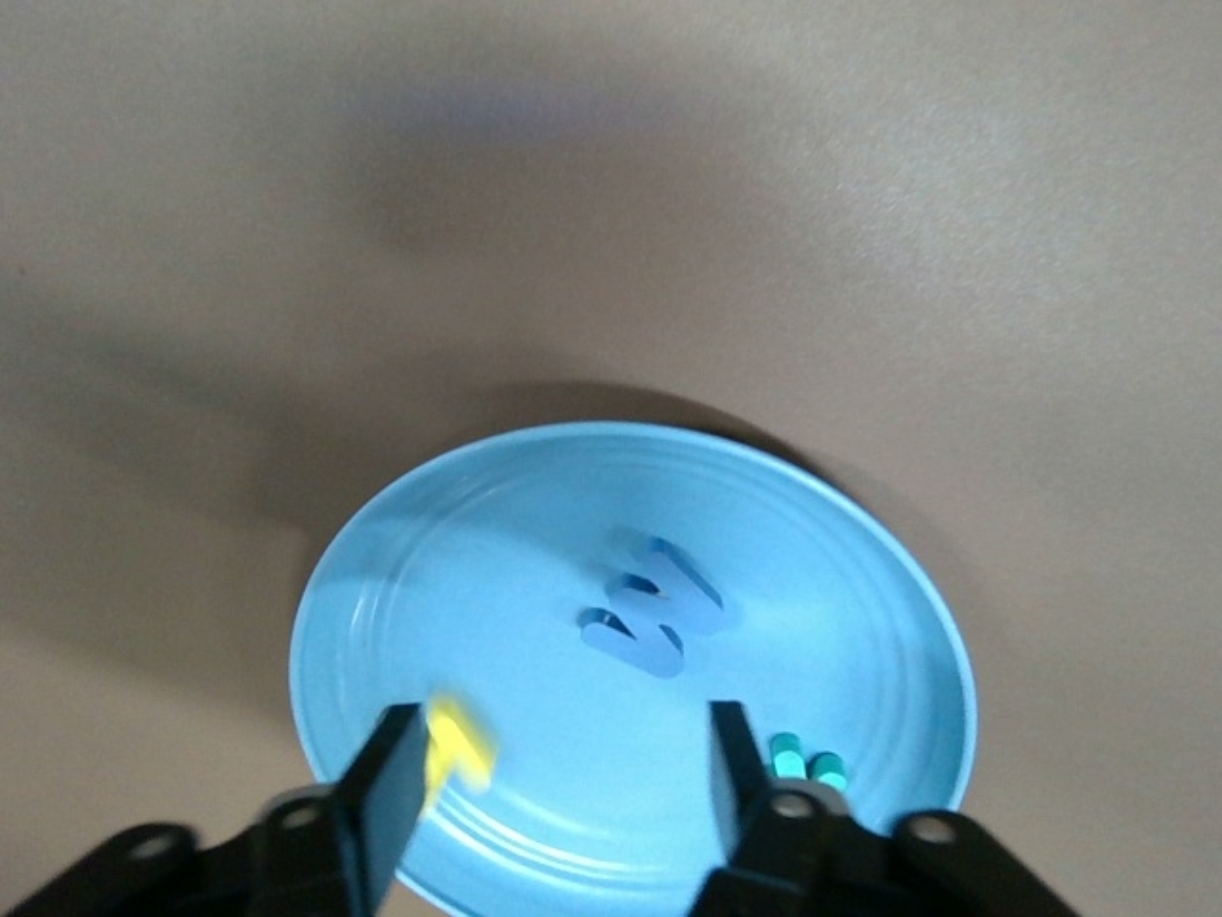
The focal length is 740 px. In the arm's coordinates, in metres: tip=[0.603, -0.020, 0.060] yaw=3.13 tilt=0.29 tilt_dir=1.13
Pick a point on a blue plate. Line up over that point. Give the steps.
Blue plate: pixel (482, 587)
Going straight down, the gripper lands at: (601, 591)
Offset right in the picture ≈ -0.036 m
Offset up in the picture ≈ 0.000 m
Picture right, in the arm's axes = (cos(yaw), sin(yaw)) = (cos(3.13), sin(3.13)) = (-1.000, 0.012)
Picture up, in the arm's axes = (-sin(yaw), cos(yaw)) = (-0.012, -1.000)
Move = offset right × picture right + offset up × picture up = -0.036 × (-1.000, 0.012) + 0.000 × (-0.012, -1.000) = (0.036, 0.000) m
New position = tip + move = (0.603, -0.020) + (0.036, 0.000) = (0.639, -0.020) m
Length of the move = √(0.036² + 0.000²) = 0.036 m
Lined up already (within 0.02 m)? 0.036 ≥ 0.02, so no
